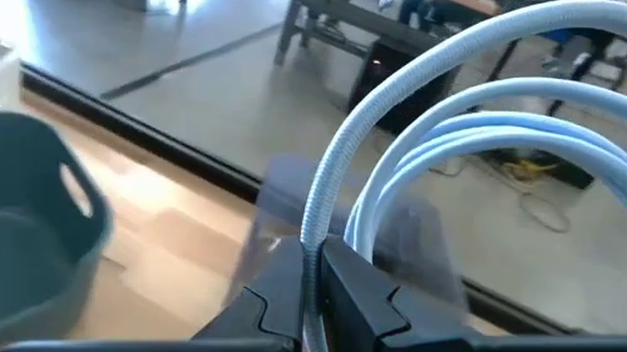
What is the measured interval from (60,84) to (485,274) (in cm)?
183.9

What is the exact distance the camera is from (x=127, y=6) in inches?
117.83

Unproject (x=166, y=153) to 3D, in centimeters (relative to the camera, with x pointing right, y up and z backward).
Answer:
(-14.7, 2.3, -39.8)

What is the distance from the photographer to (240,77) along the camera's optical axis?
8.587 feet

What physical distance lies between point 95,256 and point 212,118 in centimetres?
200.4

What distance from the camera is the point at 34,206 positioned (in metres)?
0.283

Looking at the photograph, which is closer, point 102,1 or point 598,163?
point 598,163

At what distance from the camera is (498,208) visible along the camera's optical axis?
2.344 meters

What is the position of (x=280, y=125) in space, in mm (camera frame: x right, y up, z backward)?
(-190, 279, -2283)

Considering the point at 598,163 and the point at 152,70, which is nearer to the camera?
the point at 598,163

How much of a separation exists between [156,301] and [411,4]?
9.341 feet

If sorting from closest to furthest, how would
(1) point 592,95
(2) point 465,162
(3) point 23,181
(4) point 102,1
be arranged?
1. (1) point 592,95
2. (3) point 23,181
3. (2) point 465,162
4. (4) point 102,1

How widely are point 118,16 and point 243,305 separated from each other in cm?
326.1

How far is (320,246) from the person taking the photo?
0.098m

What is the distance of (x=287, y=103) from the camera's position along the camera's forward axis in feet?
8.322

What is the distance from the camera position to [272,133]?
86.43 inches

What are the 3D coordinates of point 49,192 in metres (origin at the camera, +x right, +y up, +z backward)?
(-0.187, -0.011, -0.273)

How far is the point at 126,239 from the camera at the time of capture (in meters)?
0.305

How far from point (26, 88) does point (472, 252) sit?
1.897 metres

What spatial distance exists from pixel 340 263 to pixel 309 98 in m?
2.645

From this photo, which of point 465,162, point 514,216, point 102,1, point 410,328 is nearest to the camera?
point 410,328

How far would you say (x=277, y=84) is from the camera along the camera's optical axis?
8.873ft
